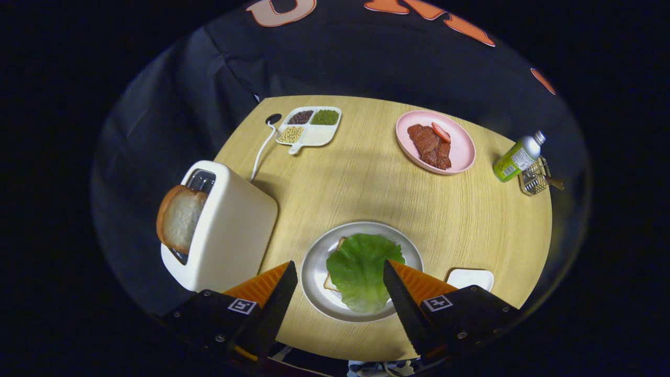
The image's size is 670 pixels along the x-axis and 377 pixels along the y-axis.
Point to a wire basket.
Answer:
(534, 178)

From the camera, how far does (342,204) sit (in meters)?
0.33

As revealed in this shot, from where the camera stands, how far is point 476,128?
378mm

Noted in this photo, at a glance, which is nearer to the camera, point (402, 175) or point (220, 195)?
point (220, 195)

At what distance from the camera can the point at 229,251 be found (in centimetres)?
19.9

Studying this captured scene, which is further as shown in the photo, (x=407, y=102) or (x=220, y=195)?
(x=407, y=102)

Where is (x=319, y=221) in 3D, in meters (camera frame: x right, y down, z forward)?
(-0.039, 0.056, 0.321)

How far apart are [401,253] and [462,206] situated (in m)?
0.18

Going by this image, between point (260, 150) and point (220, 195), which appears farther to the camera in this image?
point (260, 150)

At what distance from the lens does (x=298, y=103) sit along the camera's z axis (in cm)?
51.3

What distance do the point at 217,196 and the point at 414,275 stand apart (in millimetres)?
229

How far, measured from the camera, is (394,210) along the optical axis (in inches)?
12.26

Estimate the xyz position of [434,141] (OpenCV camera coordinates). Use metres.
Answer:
(0.209, -0.137, 0.324)

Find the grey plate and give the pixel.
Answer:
[314,262]

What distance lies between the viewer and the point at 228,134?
77.8 cm

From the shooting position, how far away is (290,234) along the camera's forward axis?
31.6 centimetres

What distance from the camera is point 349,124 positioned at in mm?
426

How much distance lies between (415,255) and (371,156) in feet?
0.82

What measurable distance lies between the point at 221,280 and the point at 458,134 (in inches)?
24.78
